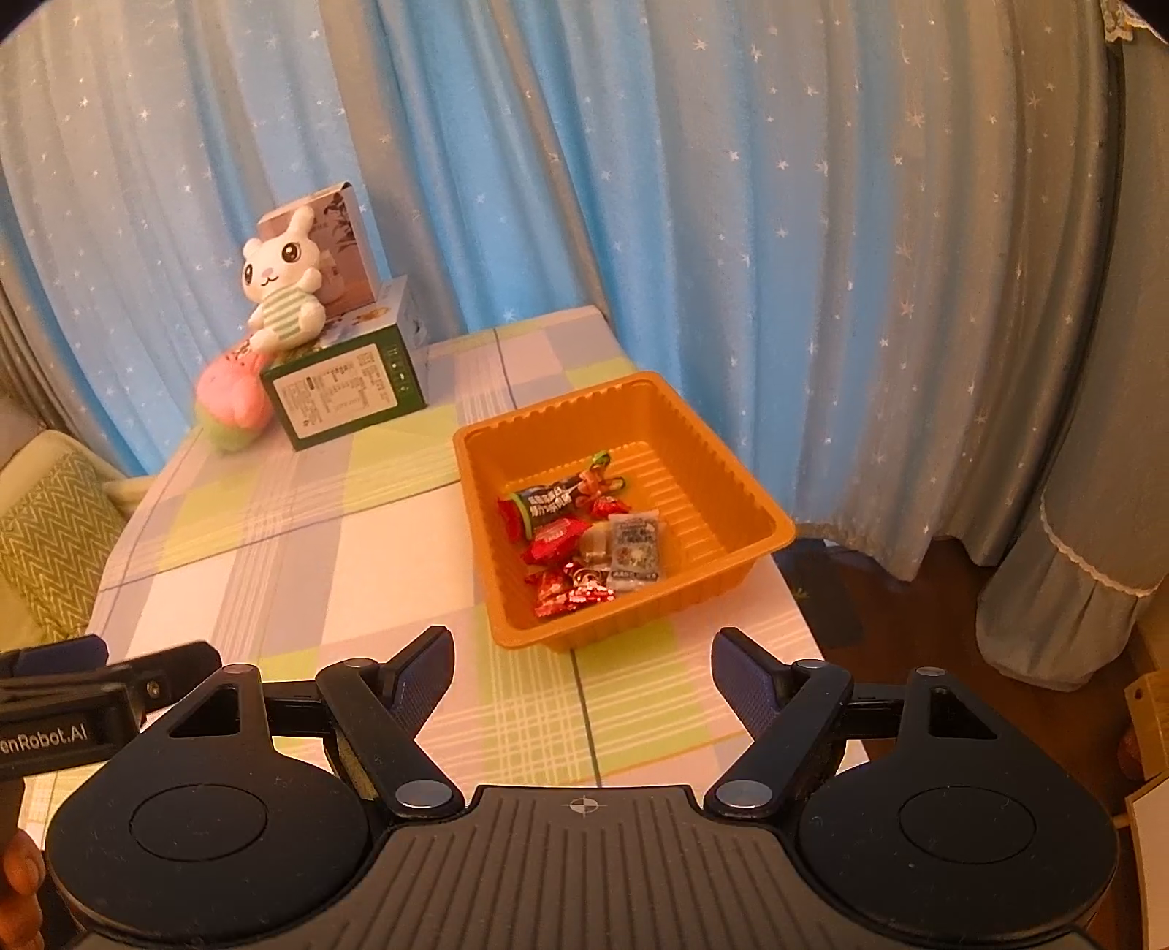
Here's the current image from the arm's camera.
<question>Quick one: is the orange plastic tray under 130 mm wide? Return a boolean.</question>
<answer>False</answer>
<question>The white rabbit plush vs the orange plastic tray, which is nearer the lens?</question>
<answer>The orange plastic tray</answer>
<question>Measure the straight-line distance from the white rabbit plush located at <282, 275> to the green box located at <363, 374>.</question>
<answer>181 mm</answer>
